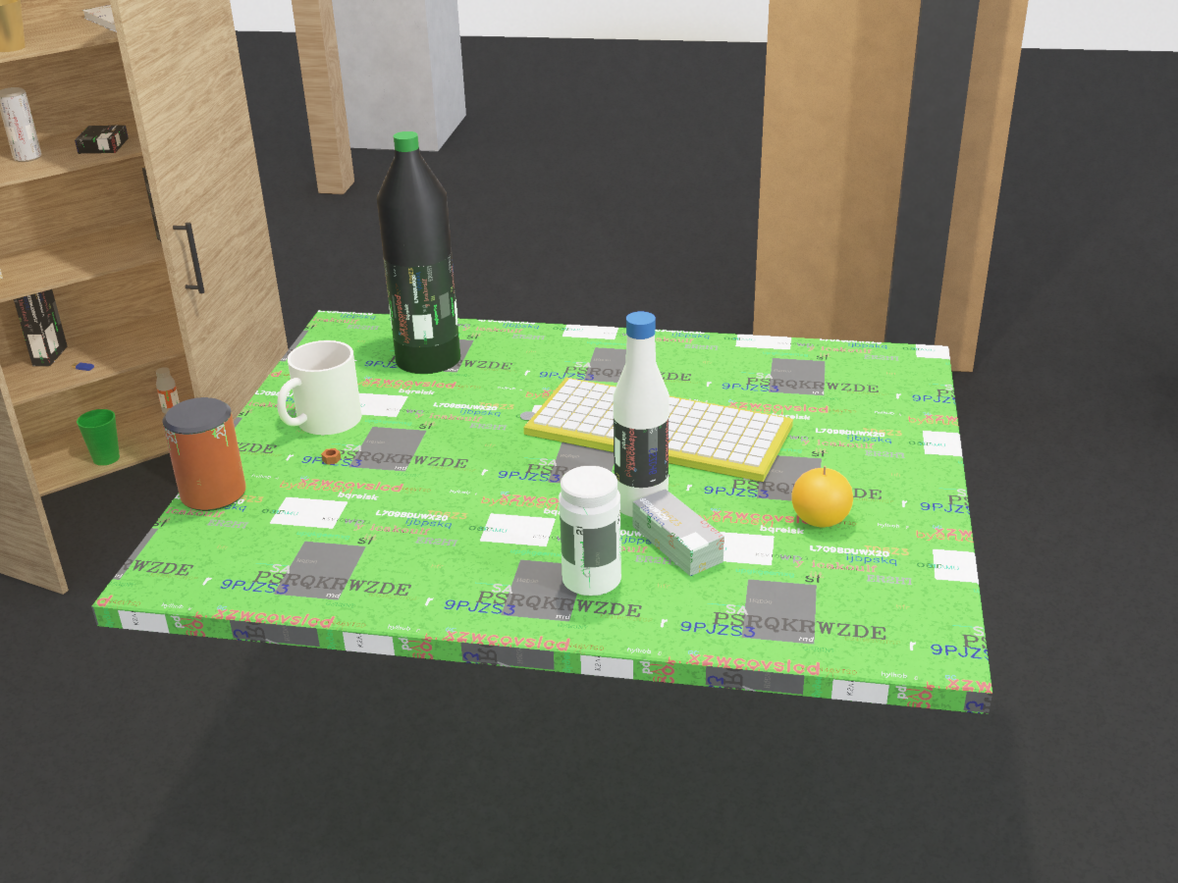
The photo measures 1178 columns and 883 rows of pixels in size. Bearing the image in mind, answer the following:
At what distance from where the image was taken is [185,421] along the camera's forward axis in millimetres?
1428

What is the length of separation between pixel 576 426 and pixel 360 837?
2.638 feet

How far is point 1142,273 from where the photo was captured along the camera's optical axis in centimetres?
357.1

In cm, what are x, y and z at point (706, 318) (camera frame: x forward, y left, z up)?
(340.5, -30.6, 32.1)

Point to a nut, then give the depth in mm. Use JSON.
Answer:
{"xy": [331, 456], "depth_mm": 1545}

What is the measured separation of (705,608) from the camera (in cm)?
130.8

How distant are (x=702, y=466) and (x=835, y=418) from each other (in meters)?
0.206

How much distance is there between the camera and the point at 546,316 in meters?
3.437

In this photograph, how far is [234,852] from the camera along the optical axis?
1.956 metres

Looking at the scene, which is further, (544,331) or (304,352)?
(544,331)

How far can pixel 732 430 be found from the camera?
1.561 metres

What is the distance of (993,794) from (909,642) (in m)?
0.892

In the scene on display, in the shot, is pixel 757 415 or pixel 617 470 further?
pixel 757 415

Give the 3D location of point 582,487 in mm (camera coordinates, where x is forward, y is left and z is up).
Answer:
(1273, 6, -44)

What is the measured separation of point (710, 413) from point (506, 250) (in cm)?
230.2

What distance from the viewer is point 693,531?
1360 mm

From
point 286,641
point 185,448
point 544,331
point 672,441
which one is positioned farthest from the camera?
point 544,331

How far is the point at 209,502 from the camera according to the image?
1.464 metres

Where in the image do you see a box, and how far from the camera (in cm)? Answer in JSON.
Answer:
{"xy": [678, 532], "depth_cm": 135.9}
